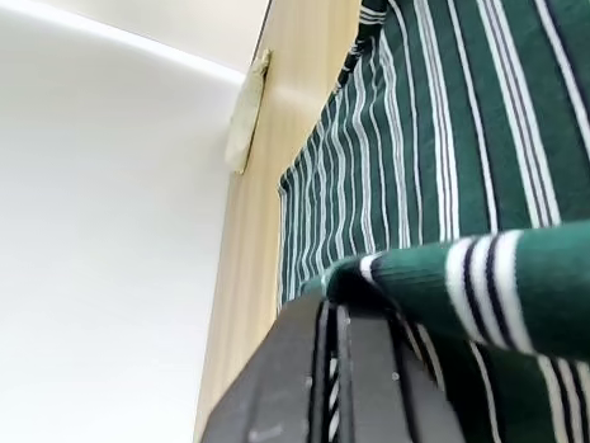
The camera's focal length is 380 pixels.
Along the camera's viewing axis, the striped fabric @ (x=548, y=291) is 4.8 cm out.
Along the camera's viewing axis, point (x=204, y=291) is 78.1 cm out.
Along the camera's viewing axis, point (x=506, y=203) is 9.1 cm out.
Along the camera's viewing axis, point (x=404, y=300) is 6.6 cm out.
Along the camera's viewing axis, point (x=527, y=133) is 9.1 cm out.
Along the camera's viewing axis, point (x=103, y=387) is 63.5 cm out.
